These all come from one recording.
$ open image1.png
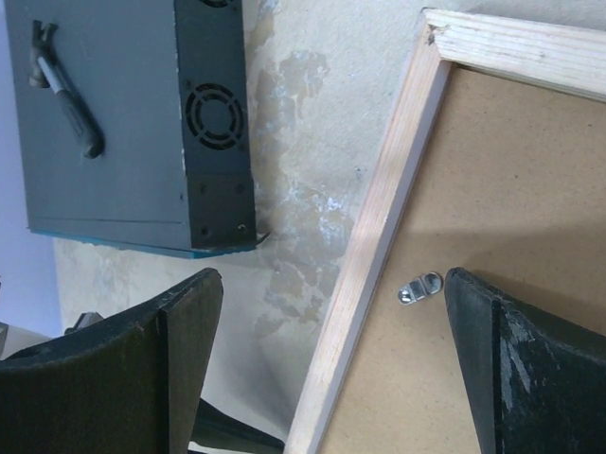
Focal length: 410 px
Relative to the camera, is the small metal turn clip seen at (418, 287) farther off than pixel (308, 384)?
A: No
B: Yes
A: No
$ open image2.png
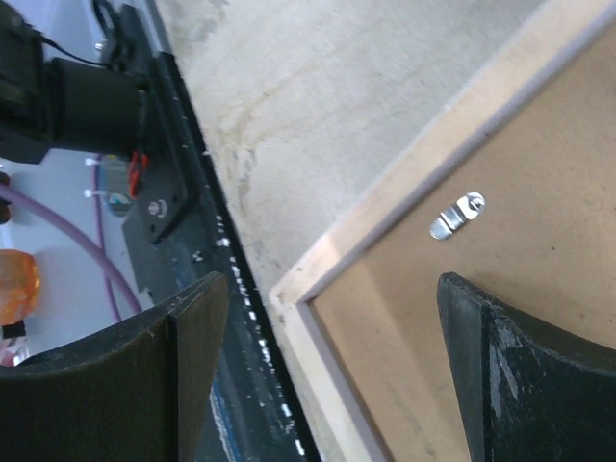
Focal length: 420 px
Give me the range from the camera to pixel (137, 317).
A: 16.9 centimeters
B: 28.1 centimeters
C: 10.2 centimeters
C: 10.2 centimeters
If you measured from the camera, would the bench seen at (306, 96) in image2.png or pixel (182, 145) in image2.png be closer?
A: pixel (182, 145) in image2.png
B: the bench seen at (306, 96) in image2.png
B: the bench seen at (306, 96) in image2.png
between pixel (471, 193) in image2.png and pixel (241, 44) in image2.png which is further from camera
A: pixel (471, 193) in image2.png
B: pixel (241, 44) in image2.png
B: pixel (241, 44) in image2.png
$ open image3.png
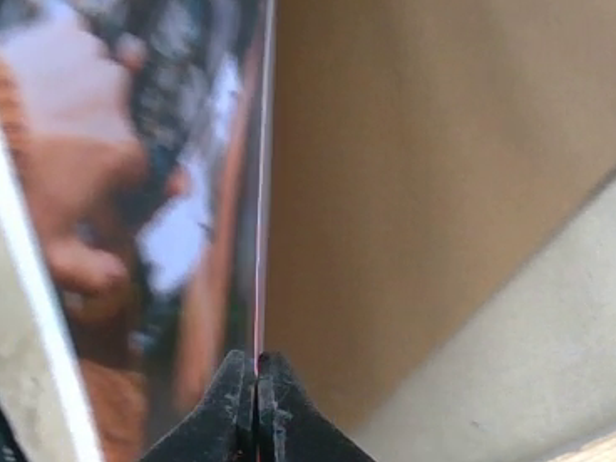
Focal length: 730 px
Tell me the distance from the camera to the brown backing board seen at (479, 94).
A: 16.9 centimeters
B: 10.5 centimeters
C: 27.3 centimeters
C: 27.3 centimeters
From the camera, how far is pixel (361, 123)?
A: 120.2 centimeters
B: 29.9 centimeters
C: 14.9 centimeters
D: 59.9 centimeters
B: 29.9 centimeters
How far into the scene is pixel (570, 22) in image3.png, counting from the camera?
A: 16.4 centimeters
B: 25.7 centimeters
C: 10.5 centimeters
B: 25.7 centimeters
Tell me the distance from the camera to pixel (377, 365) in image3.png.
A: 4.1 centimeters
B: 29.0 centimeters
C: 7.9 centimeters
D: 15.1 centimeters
B: 29.0 centimeters
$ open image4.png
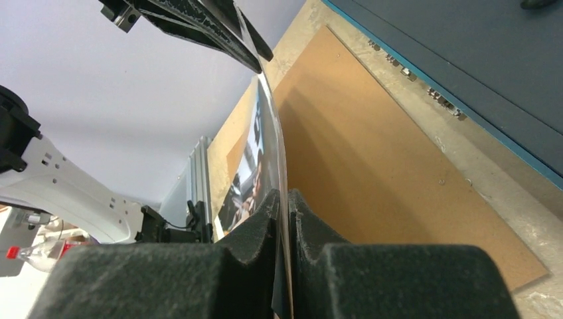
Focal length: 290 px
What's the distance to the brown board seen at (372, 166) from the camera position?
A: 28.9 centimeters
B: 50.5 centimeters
A: 28.9 centimeters
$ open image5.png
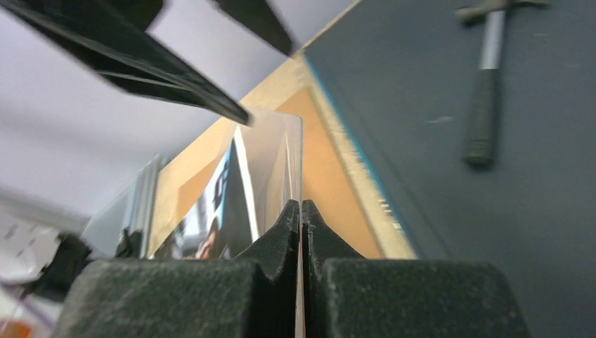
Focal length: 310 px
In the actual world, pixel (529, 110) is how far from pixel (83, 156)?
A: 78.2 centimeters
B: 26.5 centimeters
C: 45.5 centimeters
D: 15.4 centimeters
A: 78.2 centimeters
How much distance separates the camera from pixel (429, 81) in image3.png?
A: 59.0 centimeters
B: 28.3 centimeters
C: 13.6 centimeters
B: 28.3 centimeters
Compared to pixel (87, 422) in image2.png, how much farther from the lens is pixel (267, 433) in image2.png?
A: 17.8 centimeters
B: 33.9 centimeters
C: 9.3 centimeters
A: 17.8 centimeters
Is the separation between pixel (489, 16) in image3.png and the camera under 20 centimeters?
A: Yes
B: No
B: No
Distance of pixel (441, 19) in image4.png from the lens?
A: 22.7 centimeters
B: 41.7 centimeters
A: 22.7 centimeters
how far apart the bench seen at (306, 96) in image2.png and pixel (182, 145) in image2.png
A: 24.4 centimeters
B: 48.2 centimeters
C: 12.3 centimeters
C: 12.3 centimeters
